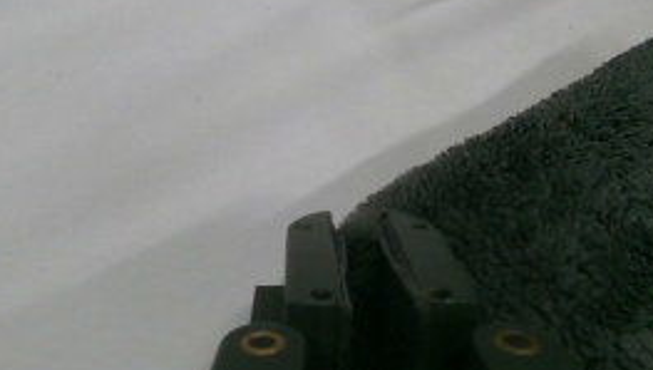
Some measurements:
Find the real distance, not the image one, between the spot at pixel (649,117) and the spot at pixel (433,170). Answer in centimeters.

roughly 6.5 centimeters

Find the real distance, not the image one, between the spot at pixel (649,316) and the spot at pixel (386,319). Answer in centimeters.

roughly 6.1 centimeters

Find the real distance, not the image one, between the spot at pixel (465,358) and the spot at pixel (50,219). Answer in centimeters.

roughly 8.7 centimeters

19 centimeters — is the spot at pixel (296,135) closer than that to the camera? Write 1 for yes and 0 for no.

1

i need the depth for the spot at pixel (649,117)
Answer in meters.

roughly 0.138 meters

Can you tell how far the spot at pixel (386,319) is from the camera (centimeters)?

roughly 8.5 centimeters

